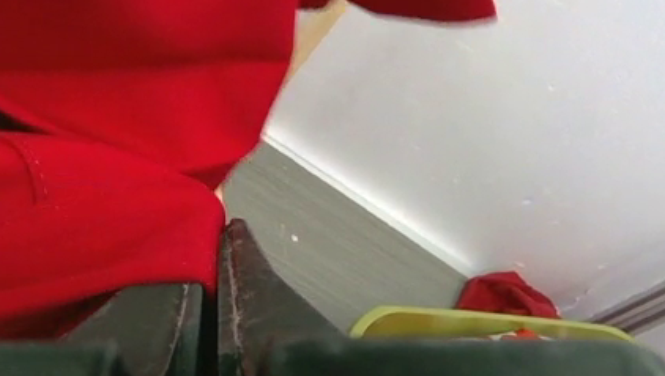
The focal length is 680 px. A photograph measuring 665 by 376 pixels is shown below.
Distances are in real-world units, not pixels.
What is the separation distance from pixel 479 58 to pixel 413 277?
0.895 ft

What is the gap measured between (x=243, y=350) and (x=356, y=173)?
78.9cm

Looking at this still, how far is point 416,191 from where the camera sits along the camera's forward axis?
0.863 metres

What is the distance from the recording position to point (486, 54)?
2.377ft

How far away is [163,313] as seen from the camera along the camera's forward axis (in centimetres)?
8.7

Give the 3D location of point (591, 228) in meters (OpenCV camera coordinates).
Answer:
(0.293, 0.045, 0.843)

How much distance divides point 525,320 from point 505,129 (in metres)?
0.222

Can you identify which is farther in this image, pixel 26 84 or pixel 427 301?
pixel 427 301

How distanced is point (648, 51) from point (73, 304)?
27.28 inches

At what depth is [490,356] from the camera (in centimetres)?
3.6

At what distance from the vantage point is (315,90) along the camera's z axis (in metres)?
0.796

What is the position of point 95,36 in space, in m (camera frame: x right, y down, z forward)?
(-0.047, -0.030, 0.129)

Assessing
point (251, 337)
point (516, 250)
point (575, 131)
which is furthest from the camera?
point (516, 250)

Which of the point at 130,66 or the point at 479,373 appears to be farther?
the point at 130,66

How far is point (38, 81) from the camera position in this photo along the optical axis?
5.02 inches

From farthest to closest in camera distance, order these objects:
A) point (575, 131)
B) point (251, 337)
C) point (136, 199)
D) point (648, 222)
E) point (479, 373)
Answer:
point (648, 222) > point (575, 131) > point (136, 199) > point (251, 337) > point (479, 373)

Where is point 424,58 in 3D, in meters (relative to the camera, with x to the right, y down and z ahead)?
(0.095, -0.138, 0.742)

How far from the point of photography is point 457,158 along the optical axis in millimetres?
817

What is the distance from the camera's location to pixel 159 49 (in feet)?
0.451

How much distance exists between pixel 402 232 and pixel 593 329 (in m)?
0.251

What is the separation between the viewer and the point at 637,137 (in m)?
0.753

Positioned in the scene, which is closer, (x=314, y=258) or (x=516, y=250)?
(x=314, y=258)
